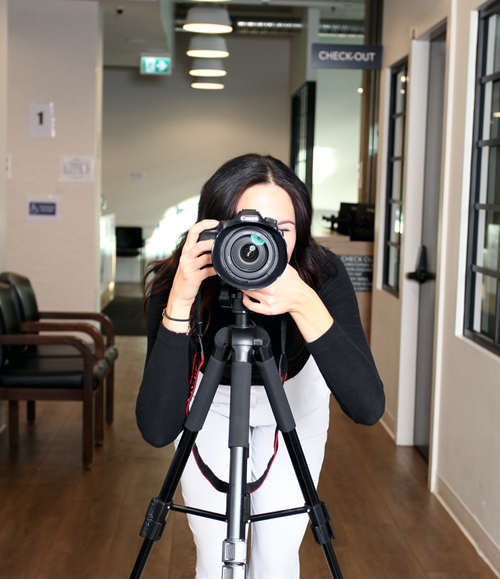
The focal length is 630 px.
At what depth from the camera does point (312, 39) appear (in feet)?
25.0

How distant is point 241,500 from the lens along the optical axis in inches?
41.3

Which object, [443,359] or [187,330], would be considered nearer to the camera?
[187,330]

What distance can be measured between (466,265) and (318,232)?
3.31 metres

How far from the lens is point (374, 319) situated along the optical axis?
13.3 feet

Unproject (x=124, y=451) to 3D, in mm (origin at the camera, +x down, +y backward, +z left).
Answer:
(825, -3225, 639)

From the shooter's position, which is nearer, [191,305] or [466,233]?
[191,305]

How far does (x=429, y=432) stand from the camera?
3256 mm

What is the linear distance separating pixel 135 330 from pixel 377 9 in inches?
142

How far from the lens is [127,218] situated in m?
9.55

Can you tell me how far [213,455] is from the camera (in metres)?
1.39

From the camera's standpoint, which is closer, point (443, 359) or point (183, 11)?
point (443, 359)

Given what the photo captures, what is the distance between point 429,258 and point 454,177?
656mm

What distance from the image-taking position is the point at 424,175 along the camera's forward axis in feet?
10.7

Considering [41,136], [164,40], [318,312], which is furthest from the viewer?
[164,40]

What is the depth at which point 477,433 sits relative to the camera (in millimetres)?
2367

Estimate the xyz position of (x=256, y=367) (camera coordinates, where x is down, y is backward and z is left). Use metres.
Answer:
(0.17, -1.42, -0.01)

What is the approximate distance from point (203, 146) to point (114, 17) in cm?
418

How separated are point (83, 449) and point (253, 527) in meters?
1.80

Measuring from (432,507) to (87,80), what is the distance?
160 inches

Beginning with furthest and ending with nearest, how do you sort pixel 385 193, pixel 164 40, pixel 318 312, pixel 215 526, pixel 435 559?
pixel 164 40
pixel 385 193
pixel 435 559
pixel 215 526
pixel 318 312

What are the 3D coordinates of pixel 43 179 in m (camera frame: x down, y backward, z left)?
(-0.88, -5.09, 1.66)

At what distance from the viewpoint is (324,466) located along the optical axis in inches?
122
